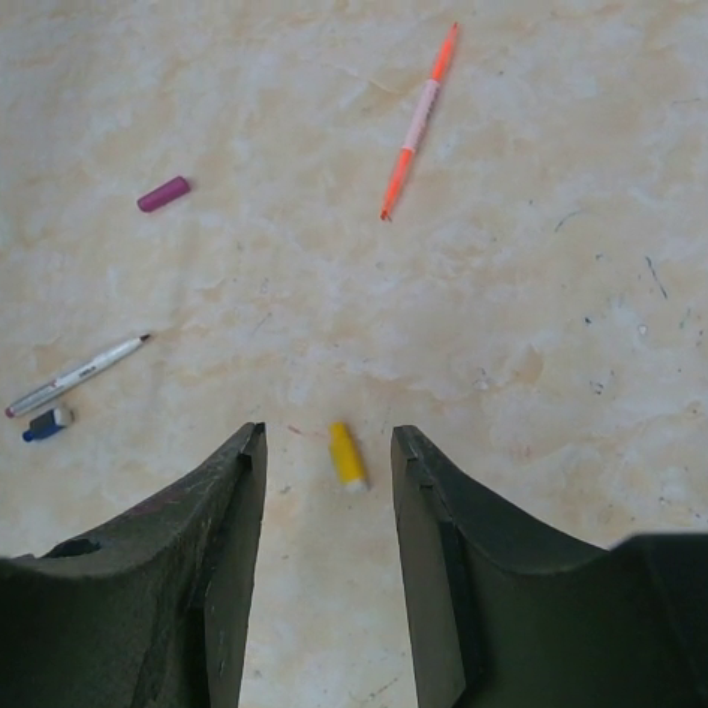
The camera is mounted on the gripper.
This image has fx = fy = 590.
In a NumPy image array indexed as img[row, col] with row 0 at the top, is the row index of the purple cap at <177, 186> smaller than that of the yellow cap at <348, 460>?
Yes
Of the two sideways gaps around the purple cap at <177, 186>, is the gap to the left border the larger one?
No
Which sideways error, right or left from the camera's view, does the purple cap at <177, 186> have when the gripper is the reference?
Left
If the gripper must avoid moving toward the orange pen at <430, 90>, should it shift left or right in the camera image?
Left
